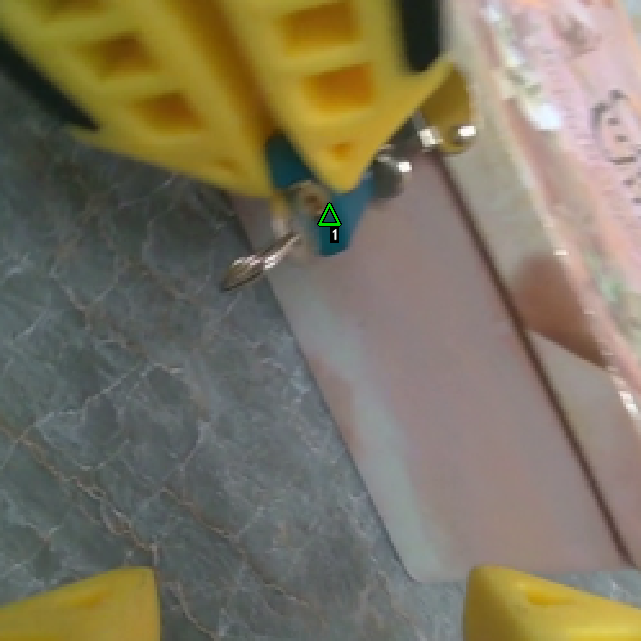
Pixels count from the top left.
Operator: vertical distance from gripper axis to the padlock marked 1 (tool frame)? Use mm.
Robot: up: 49
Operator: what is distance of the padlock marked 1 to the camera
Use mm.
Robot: 112
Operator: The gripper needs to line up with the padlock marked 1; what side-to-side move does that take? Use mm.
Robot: right: 3
